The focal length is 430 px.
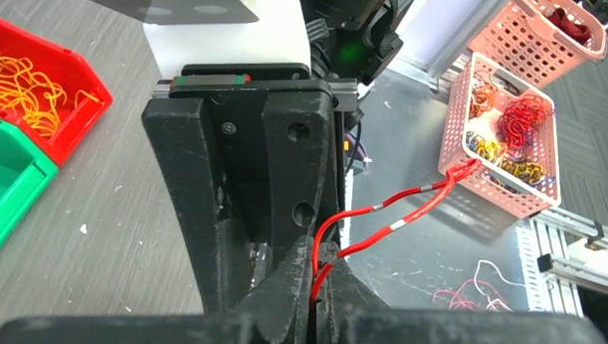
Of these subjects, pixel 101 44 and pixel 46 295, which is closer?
pixel 46 295

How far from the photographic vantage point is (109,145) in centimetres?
55.9

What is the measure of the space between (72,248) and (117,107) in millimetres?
205

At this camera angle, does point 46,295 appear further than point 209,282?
Yes

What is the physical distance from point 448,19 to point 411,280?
0.510m

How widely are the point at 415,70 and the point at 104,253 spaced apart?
0.691m

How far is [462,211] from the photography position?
29.16 inches

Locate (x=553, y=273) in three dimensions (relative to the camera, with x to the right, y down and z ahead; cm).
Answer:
(44.3, 18.0, 73.4)

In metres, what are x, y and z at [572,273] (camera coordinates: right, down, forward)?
(0.478, 0.181, 0.736)

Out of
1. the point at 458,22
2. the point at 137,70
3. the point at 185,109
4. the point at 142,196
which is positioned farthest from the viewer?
the point at 458,22

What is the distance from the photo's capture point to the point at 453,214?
2.389 ft

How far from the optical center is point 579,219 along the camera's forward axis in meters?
0.827

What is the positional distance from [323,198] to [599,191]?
2928 millimetres

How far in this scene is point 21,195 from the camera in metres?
0.450

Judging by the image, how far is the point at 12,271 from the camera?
0.444 metres

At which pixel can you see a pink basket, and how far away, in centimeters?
[495,163], 74.7 centimeters

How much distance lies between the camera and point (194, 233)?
16.9 centimetres

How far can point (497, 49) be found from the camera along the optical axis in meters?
0.983

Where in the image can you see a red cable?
(412, 216)
